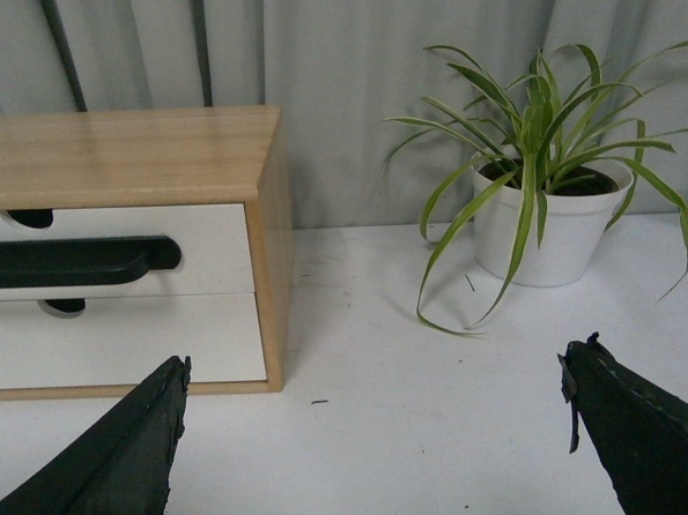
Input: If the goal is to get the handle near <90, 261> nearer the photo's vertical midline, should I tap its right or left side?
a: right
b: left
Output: b: left
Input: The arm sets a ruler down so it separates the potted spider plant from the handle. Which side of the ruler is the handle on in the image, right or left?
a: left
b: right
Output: a: left
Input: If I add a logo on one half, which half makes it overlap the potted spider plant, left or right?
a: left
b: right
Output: b: right
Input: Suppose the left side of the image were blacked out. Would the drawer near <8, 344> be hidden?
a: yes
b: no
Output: a: yes
